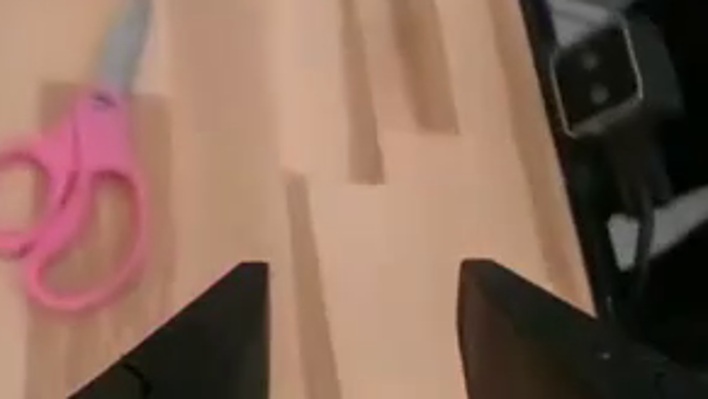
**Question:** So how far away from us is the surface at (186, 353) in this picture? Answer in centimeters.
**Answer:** Roughly 7.5 centimetres from the viewpoint.

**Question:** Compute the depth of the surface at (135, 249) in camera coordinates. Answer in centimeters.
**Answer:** Around 25.4 centimetres.

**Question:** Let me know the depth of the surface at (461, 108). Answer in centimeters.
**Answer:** Depth: 35.6 centimetres.

